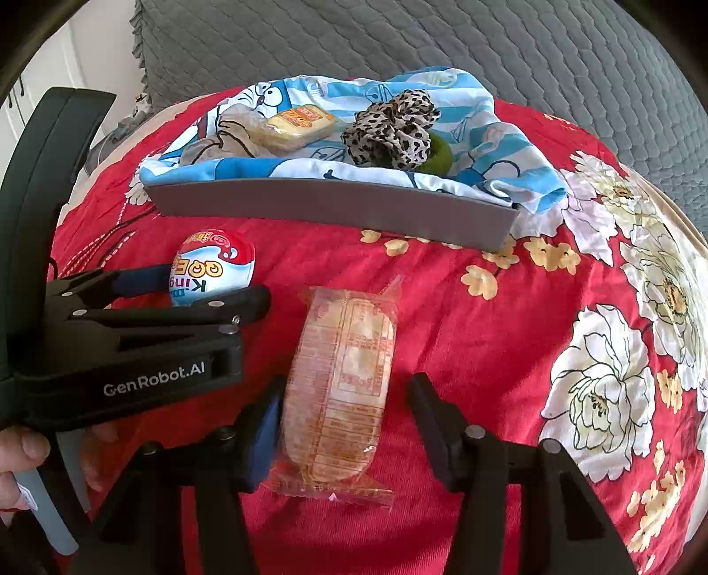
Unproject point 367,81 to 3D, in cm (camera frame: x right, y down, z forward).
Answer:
(1.9, -27.2, 23.9)

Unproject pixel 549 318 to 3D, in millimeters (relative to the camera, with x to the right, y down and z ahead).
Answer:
(107, 5, 119)

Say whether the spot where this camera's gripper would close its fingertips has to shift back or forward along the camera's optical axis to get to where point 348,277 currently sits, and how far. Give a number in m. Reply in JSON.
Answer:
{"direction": "forward", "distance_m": 0.019}

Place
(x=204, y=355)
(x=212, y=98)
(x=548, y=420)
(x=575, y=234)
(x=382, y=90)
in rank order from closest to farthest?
(x=204, y=355), (x=548, y=420), (x=575, y=234), (x=382, y=90), (x=212, y=98)

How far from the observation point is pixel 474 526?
0.040 m

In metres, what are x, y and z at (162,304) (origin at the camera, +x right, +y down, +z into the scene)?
(-0.127, -0.003, 0.151)

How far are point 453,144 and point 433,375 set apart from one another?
0.718 feet

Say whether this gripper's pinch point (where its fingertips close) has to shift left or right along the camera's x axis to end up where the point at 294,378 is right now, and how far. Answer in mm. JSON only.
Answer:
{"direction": "left", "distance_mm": 23}

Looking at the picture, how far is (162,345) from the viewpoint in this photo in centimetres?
6.8

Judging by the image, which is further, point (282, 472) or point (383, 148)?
point (383, 148)

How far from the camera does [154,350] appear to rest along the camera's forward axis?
0.065 meters

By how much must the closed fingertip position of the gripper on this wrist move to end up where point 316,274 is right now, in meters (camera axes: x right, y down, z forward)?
(-0.021, -0.056, 0.022)

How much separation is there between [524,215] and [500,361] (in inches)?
4.55

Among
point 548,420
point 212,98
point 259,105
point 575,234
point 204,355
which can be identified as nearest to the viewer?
point 204,355

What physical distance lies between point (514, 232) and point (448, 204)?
2.36 inches

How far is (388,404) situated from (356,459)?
34 millimetres

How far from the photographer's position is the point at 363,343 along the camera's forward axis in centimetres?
10.4

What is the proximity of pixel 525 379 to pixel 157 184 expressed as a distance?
283mm

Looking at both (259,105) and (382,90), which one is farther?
(259,105)

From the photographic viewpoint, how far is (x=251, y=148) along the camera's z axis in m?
0.188

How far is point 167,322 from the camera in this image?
0.084m

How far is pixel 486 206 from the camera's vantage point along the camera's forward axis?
128mm

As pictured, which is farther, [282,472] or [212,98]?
[212,98]

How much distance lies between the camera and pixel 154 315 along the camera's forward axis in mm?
82

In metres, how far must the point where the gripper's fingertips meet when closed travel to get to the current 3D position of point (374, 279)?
0.057

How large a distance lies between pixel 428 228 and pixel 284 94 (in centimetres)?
28.9

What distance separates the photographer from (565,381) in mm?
103
